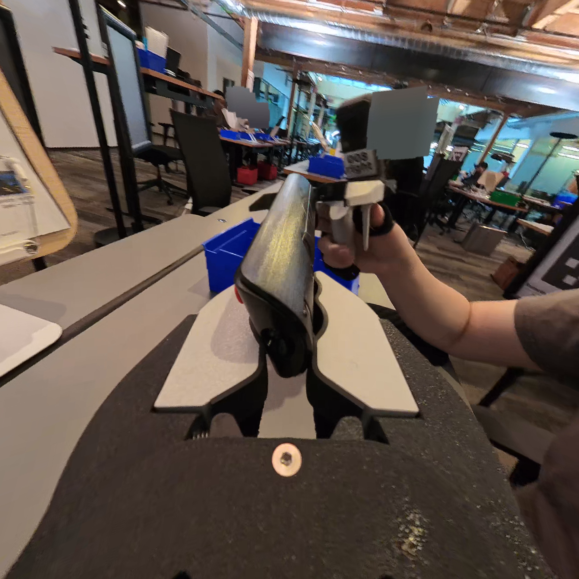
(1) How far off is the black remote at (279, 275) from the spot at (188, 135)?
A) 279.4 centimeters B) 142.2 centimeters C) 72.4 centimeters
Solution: B
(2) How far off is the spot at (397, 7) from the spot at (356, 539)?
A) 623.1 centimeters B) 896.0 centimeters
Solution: A
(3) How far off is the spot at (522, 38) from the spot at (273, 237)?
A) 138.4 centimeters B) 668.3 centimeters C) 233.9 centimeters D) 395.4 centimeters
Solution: B
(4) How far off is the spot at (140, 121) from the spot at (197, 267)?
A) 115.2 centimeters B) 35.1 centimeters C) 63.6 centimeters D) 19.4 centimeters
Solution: C
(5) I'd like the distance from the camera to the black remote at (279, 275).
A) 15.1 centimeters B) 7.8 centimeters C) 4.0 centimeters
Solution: B
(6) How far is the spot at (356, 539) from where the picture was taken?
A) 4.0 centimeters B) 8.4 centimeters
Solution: A
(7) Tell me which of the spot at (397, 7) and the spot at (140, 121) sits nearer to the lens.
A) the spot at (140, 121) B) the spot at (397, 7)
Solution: A
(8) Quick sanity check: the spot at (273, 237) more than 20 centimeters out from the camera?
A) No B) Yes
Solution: A
